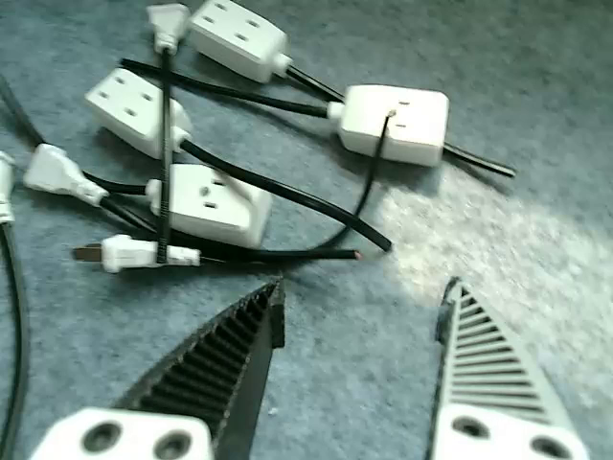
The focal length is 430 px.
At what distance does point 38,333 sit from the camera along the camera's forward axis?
0.193 m

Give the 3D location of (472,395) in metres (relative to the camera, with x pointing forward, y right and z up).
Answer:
(0.084, 0.032, -0.032)

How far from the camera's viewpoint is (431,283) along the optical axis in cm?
19.5

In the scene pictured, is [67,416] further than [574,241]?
No

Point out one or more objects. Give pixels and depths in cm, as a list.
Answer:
- loose plug [135,253]: 18.4 cm

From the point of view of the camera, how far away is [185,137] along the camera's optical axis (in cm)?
21.4

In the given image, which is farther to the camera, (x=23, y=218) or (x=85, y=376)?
(x=23, y=218)

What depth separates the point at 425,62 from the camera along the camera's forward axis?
0.252 meters

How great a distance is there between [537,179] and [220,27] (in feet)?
0.602

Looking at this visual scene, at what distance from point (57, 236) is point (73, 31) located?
140 millimetres

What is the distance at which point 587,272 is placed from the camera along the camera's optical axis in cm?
19.5

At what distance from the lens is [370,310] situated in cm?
19.1

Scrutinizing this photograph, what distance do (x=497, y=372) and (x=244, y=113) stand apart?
19.2 centimetres

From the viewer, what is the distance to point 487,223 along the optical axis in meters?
0.207

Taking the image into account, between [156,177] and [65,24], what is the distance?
0.434ft

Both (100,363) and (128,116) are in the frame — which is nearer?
(100,363)

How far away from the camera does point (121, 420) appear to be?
0.074 metres

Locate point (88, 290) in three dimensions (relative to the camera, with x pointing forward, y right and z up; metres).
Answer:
(0.201, -0.101, -0.028)
